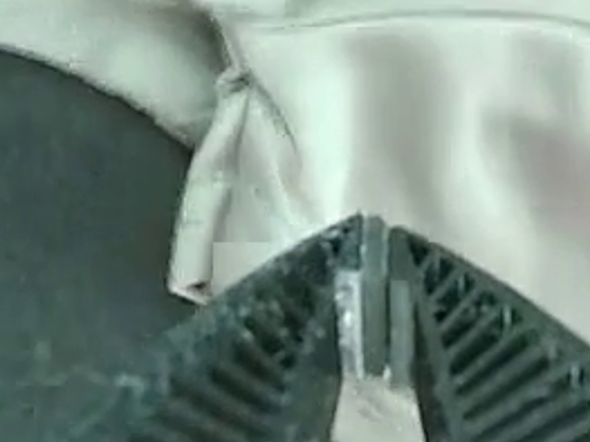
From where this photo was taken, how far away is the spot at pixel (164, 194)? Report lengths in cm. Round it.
The estimated depth of the spot at pixel (164, 194) from the camera is 20 cm.

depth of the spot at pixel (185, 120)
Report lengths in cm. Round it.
The spot at pixel (185, 120) lies at roughly 18 cm from the camera.

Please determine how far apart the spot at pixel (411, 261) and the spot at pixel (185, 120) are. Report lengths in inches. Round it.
Between the spot at pixel (411, 261) and the spot at pixel (185, 120), the distance is 3 in.

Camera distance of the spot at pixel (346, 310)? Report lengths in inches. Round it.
Looking through the camera, the spot at pixel (346, 310) is about 4 in away.

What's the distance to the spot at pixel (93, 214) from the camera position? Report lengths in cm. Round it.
The range from the camera to the spot at pixel (93, 214) is 21 cm.

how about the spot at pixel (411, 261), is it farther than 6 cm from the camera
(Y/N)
Y

